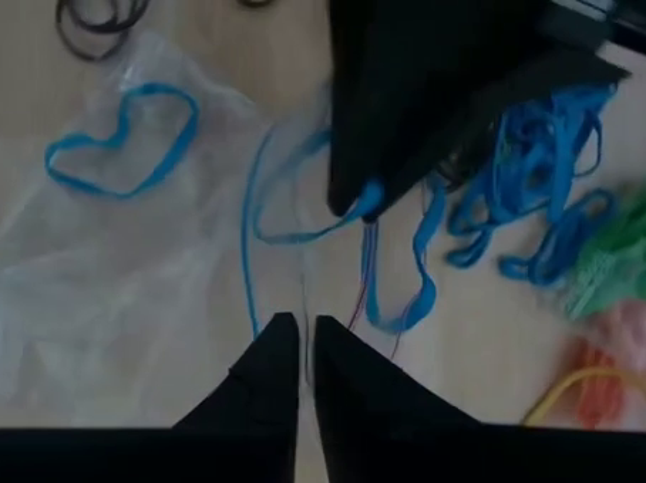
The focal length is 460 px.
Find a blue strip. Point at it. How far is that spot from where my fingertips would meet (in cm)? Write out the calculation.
Where the fingertips would meet: pixel (301, 337), depth ≈ 10.9 cm
Blue strip: pixel (77, 141), depth ≈ 19.4 cm
Ahead = object depth - fingertip depth = 19.4 - 10.9 = 8.5 cm
Right of the fingertips ≈ -8.6 cm
Down from the fingertips ≈ -6.8 cm
Straight-line distance = sqrt(ahead^2 + right^2 + down^2) = sqrt(8.5^2 + (-8.6)^2 + (-6.8)^2) = 13.9 cm
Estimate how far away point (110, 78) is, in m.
0.197
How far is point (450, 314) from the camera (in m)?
0.262
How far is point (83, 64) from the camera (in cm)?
19.3
